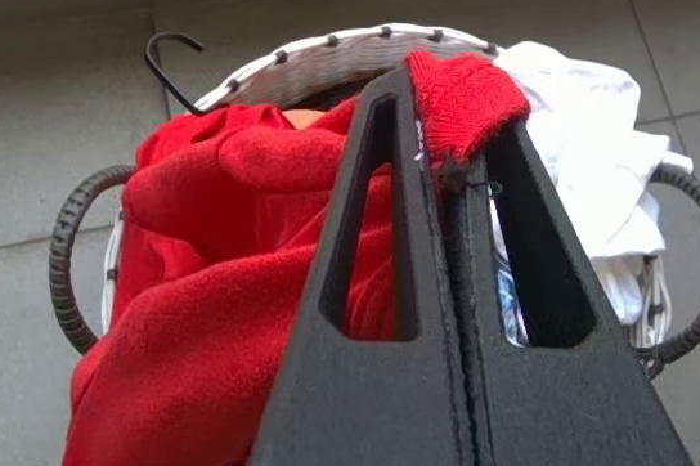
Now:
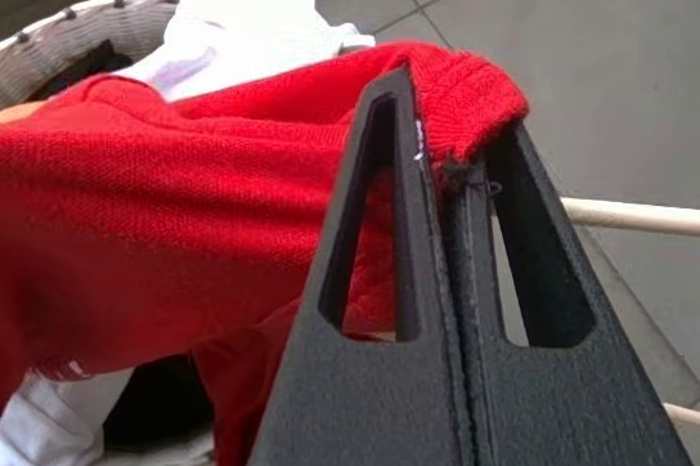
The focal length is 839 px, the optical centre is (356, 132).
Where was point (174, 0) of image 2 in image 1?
[493, 52]
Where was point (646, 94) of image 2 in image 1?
out of view
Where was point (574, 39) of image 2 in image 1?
out of view
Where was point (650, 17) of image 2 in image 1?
out of view
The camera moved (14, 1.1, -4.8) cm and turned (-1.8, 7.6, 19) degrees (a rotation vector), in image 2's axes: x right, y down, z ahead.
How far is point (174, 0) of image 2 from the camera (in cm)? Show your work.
Match in image 1: (493, 52)
Lens distortion: small
Corrected for the turn = (493, 52) rotated by (1.8, -7.6, -19) degrees = (345, 5)
Shift in x = 345 - 174 = 171 px
Pixels from centre = 345 - 356 = -11 px
Depth = (focal length · move right - pixels from centre · move ahead) / shift = (839 · 14 - (-11) · (-4.8)) / 171 = (11746 - 52.8) / 171 = 11693.2 / 171 = 68.4 cm
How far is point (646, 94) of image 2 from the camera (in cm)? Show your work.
Match in image 1: out of view, so can't triangulate
Depth ≈ 118.0 cm
